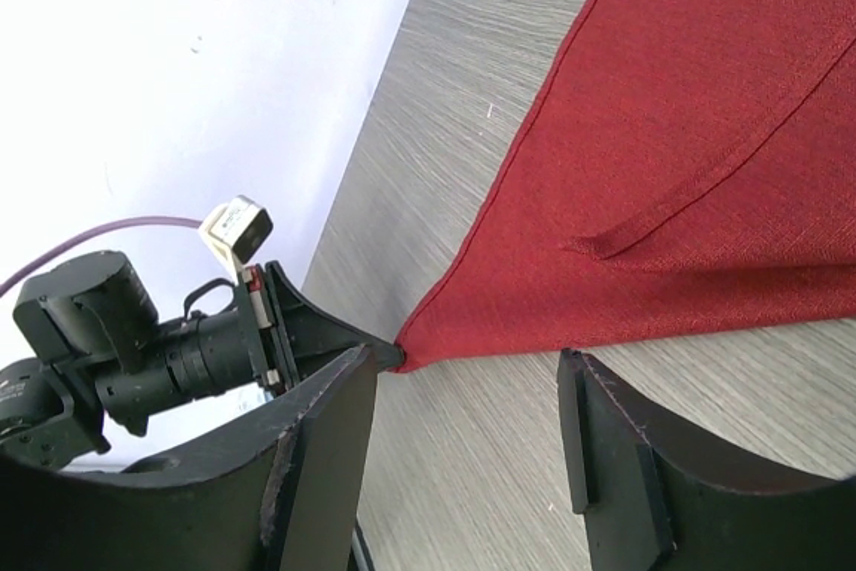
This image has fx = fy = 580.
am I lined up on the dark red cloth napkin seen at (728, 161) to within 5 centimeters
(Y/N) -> N
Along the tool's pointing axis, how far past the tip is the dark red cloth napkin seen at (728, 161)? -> 12.1 centimeters in the pointing direction.
